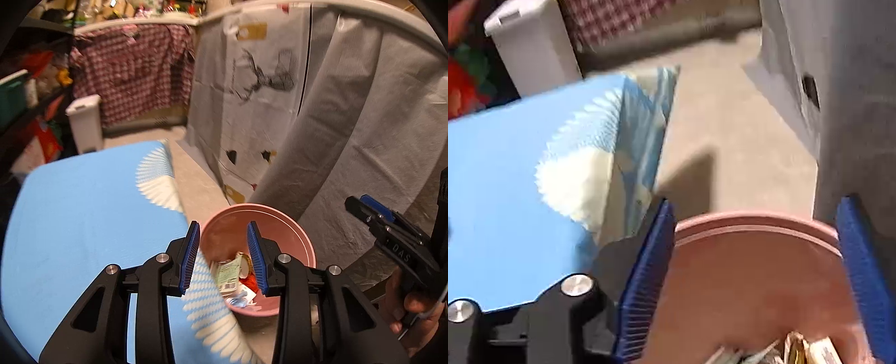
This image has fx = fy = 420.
Question: Any idea how far the bin at (754,218) is from the spot at pixel (782,200)? Use a full sentence.
Answer: Measured in 3D, the distance from the bin at (754,218) to the spot at pixel (782,200) is 40.1 cm.

Question: depth of the bin at (754,218)
Use a full sentence.
Answer: The camera sees the bin at (754,218) at a depth of 36.4 cm.

Question: Please tell me the depth of the spot at pixel (888,334) as seen from the camera. Tell me briefly.
Answer: The spot at pixel (888,334) sits 6.9 cm from the camera.

Question: From where this photo was taken, how far away is the spot at pixel (782,200)? Use a full sentence.
Answer: The spot at pixel (782,200) lies at roughly 74.3 cm from the camera.

Question: If you measured straight from the spot at pixel (888,334) to the spot at pixel (854,177) with a ruler, what would you get? Use a full sentence.
Answer: Taking depth into account, the spot at pixel (888,334) and the spot at pixel (854,177) are 28.7 cm apart.

Question: Need the closer of the spot at pixel (525,314) and the spot at pixel (709,197) to the camera. Use a full sentence.
Answer: Of the two, the spot at pixel (525,314) and the spot at pixel (709,197), the one nearest the camera is the spot at pixel (525,314).

Question: I need to know which of the spot at pixel (547,189) and the spot at pixel (854,177) is farther from the camera. Use a full sentence.
Answer: For the spot at pixel (547,189) versus the spot at pixel (854,177), the deeper object is the spot at pixel (547,189).

